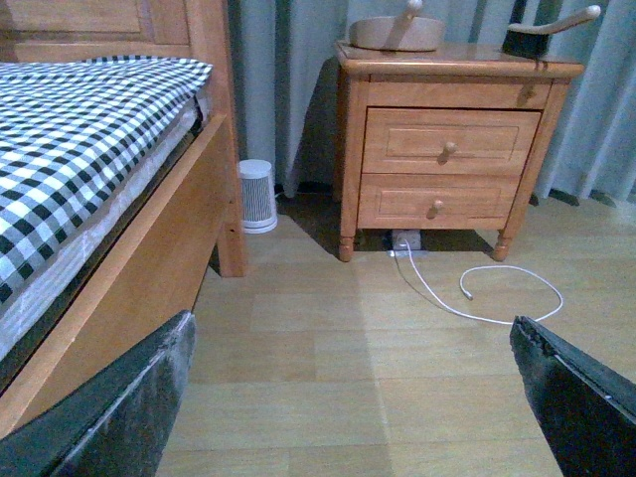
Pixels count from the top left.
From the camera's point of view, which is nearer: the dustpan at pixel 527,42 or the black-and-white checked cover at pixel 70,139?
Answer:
the black-and-white checked cover
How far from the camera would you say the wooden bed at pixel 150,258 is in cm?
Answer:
40.9 centimeters
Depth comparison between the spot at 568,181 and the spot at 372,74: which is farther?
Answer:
the spot at 568,181
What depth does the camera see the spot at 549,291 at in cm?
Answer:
96.0 centimeters
